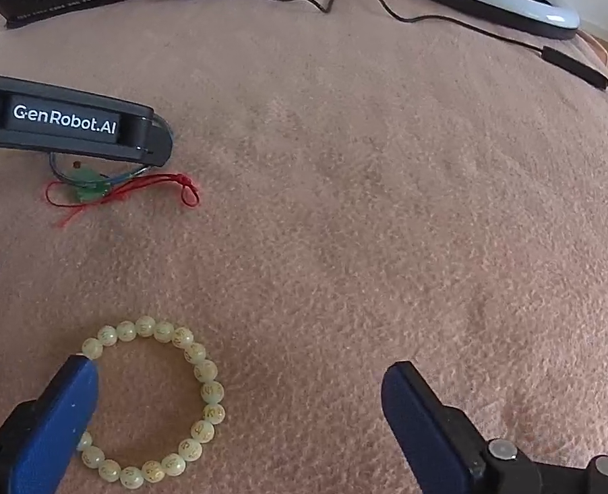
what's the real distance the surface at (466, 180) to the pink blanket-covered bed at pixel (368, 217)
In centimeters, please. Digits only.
6.1
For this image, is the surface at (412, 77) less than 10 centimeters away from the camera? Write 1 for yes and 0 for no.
0
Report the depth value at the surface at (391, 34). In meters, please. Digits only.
0.295
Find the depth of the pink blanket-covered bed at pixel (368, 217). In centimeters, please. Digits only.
18.0
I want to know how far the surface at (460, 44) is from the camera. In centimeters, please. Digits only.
29.7
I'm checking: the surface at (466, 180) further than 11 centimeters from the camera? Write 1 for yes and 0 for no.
1
